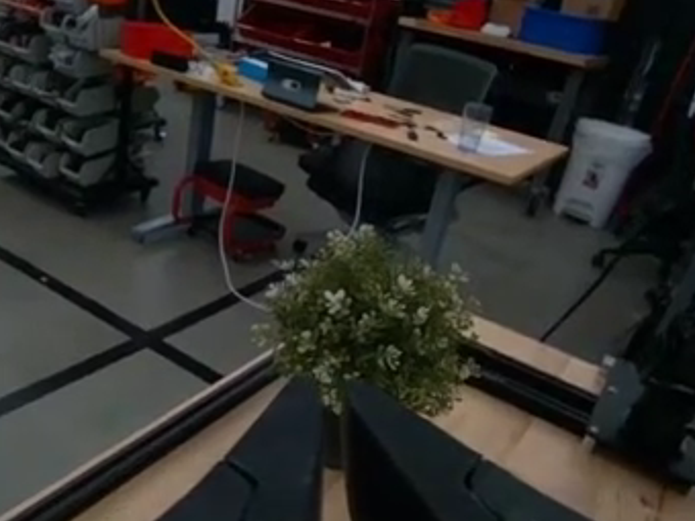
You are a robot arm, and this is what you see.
The plant near [371, 325] is located 42.2 cm from the end effector's fingertips.
